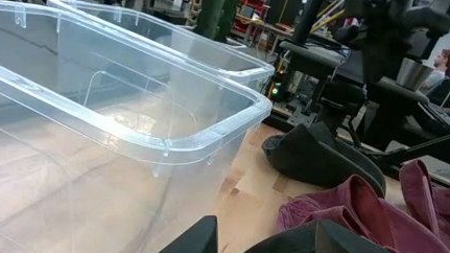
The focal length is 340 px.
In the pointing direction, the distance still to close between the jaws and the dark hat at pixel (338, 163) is 323 millimeters.
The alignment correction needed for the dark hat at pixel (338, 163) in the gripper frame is 116 millimeters to the right and 83 millimeters down.
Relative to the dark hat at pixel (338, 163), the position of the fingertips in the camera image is lower.
